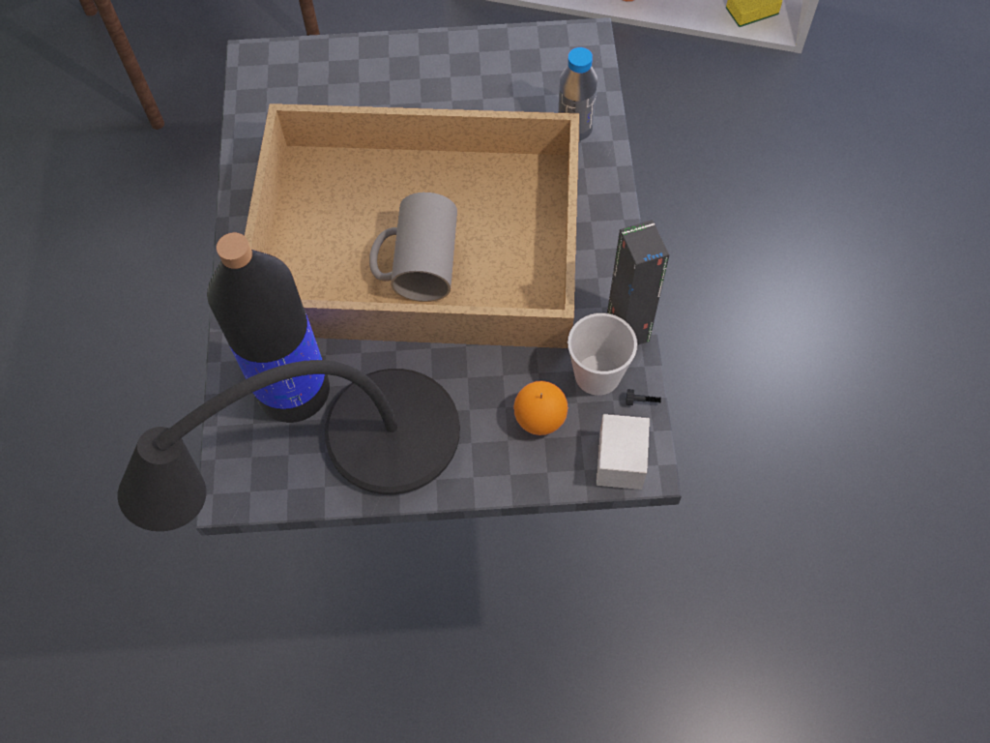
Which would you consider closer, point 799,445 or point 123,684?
point 123,684

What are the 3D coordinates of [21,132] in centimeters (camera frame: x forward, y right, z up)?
(229.4, -100.4, 50.8)

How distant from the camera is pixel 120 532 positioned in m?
1.891

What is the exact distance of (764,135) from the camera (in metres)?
2.256

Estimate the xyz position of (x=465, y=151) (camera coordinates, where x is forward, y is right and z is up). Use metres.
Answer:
(1.448, -0.040, 0.295)

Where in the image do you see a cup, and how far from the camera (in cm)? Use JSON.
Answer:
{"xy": [600, 351], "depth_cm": 130.0}

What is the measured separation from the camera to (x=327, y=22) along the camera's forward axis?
241.8 cm

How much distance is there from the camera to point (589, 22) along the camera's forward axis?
1.553m

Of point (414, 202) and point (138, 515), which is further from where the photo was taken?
point (414, 202)

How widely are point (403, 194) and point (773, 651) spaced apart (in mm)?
972

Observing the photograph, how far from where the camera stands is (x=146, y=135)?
7.492 feet

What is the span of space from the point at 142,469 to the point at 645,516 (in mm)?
1088

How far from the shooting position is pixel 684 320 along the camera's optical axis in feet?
6.764

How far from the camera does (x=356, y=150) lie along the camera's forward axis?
1.453 meters

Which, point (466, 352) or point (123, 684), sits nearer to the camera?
point (466, 352)

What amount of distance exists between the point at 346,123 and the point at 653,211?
0.921m

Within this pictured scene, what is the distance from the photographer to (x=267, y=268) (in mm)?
1057

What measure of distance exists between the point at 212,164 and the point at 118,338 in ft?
1.405
